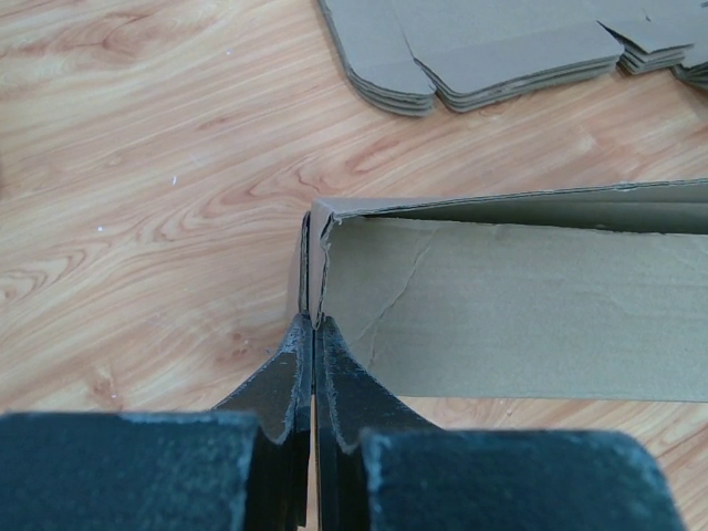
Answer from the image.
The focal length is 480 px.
What's the range from the camera to the box seen at (x=550, y=310) (m)?
0.158m
Could you estimate how far the point at (x=248, y=148) is from the camera (m)?
0.370m
Report the depth value at the point at (x=299, y=406). In m, please.
0.081m
